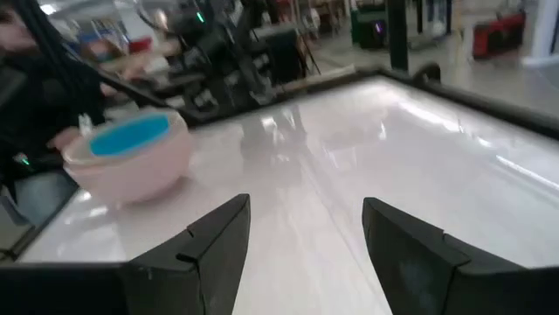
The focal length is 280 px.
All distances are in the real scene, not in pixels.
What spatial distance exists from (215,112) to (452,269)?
28.37 inches

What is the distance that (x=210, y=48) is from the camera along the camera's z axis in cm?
55.6

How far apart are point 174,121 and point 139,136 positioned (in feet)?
0.29

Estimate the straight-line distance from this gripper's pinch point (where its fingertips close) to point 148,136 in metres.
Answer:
0.47

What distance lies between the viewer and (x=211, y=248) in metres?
0.07

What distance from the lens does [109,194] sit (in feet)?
1.29

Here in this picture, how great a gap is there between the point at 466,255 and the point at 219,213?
0.210 feet

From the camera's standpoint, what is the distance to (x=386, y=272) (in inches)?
3.40

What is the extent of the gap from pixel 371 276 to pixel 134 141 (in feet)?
1.48

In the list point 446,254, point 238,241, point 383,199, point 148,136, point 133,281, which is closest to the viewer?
point 133,281

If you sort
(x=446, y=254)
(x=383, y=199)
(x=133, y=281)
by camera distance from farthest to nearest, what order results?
(x=383, y=199) > (x=446, y=254) > (x=133, y=281)

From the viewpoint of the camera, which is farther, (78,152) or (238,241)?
(78,152)

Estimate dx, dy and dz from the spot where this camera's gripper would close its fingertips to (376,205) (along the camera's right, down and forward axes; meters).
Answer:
(0.021, -0.003, -0.015)

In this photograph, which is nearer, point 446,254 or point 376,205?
point 446,254

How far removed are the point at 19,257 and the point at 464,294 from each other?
58.6cm

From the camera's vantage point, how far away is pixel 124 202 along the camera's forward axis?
416 mm

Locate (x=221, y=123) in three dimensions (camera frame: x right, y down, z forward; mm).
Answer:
(-151, -90, 735)

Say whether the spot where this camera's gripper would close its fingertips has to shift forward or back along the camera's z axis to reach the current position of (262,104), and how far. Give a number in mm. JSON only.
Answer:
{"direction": "forward", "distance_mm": 630}

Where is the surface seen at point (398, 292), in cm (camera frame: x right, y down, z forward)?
(3.4, 3.8, 7.9)

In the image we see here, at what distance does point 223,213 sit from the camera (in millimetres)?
85

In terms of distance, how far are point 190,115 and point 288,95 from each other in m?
0.27

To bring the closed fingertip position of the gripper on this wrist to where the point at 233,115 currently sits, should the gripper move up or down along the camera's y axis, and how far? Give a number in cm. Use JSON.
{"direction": "up", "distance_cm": 13.1}

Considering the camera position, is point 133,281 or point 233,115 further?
point 233,115

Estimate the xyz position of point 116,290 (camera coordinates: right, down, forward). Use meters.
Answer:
(-0.020, 0.016, 0.034)

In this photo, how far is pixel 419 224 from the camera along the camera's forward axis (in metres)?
0.08

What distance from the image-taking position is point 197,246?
0.211ft

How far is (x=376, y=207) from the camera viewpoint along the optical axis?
0.09m
